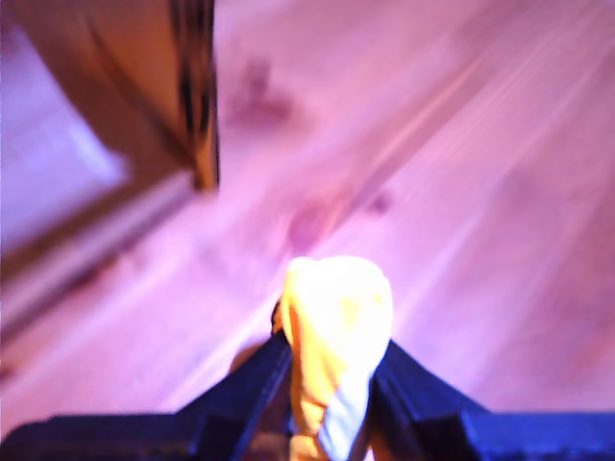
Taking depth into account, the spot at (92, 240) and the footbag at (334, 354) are 17 cm apart.
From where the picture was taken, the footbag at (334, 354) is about 9 cm away.
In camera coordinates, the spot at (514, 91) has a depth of 33 cm.
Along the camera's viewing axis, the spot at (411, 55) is 33 cm out.
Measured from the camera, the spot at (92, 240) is 21 cm away.
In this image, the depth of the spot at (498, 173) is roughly 28 cm.
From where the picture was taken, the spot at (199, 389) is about 19 cm away.
